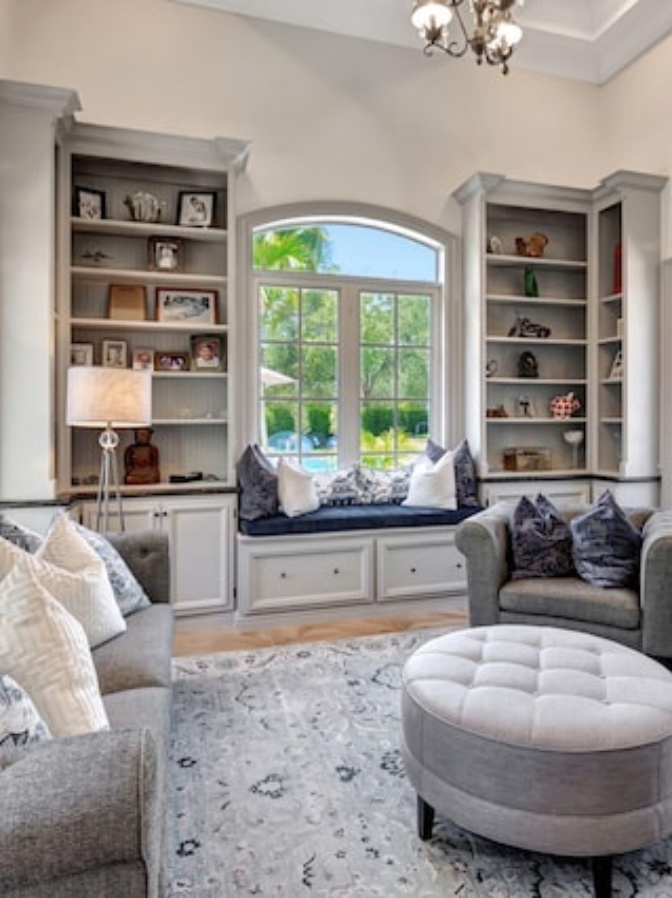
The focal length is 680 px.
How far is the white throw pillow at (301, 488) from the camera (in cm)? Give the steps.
Edge pixels: (290, 462), (290, 517)
Real span ≈ 34.7 cm
Apparent span = 517 - 462 = 55 px
Distance = focal length · real span / apparent span = 680 · 34.7 / 55 = 429.0 cm
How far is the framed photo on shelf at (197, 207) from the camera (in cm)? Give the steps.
Edge pixels: (177, 209), (216, 209)
Real span ≈ 24.6 cm
Apparent span = 216 - 177 = 39 px
Distance = focal length · real span / apparent span = 680 · 24.6 / 39 = 428.9 cm
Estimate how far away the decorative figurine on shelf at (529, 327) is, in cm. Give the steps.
Edge pixels: (510, 327), (552, 331)
Real span ≈ 31.1 cm
Apparent span = √((552 - 510)² + (331 - 327)²) = 42 px
Distance = focal length · real span / apparent span = 680 · 31.1 / 42 = 503.5 cm
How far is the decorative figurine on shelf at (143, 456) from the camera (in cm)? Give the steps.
Edge pixels: (141, 428), (142, 485)
Real span ≈ 34.8 cm
Apparent span = √((142 - 141)² + (485 - 428)²) = 57 px
Distance = focal length · real span / apparent span = 680 · 34.8 / 57 = 415.2 cm
